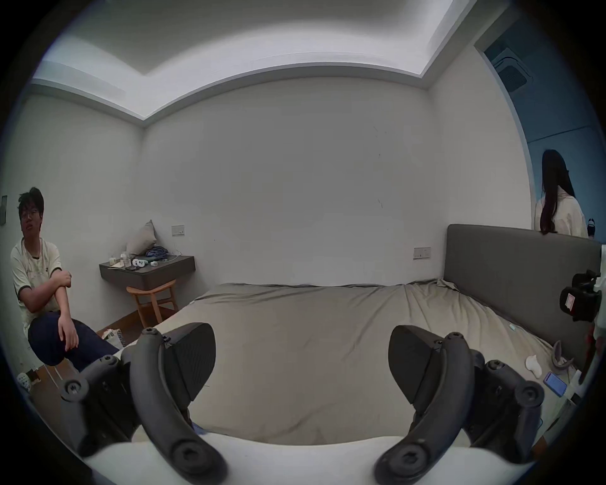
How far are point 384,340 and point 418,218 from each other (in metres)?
1.03

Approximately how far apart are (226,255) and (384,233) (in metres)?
1.31

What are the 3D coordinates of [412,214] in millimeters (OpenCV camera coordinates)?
(876, -228, 1256)

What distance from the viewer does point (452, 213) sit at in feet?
3.96

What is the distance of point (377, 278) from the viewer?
135.0cm

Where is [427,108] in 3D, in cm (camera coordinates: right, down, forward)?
(116.1, -126.8, 108.8)

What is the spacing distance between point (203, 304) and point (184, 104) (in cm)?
198.0

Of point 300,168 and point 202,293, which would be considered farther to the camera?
point 202,293

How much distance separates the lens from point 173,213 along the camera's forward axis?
4.741ft

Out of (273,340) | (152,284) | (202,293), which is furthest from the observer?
(202,293)

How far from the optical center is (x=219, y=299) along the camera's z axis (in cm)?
113.9

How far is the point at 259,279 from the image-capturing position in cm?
144.0

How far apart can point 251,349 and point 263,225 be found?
935 mm

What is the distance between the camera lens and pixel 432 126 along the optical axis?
3.656ft

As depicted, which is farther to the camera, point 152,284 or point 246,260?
point 246,260

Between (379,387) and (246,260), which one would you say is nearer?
(379,387)

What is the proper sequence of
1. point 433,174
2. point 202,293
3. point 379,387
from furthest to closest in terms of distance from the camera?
point 202,293
point 433,174
point 379,387

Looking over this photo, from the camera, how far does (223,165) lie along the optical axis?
133.9cm

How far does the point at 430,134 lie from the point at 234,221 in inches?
73.83

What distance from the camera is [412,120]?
44.68 inches

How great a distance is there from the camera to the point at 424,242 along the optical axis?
1.27m

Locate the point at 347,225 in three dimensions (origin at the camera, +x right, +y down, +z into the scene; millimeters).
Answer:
(336, -131, 1319)

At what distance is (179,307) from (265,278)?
113.4 cm
